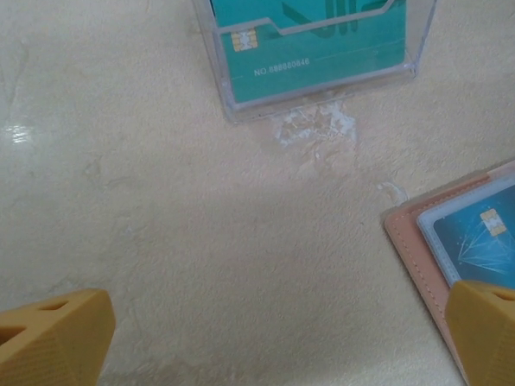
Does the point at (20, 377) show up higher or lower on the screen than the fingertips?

lower

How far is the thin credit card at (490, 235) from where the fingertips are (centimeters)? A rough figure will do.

11

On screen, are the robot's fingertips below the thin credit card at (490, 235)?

yes

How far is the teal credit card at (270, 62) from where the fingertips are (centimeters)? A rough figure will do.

11

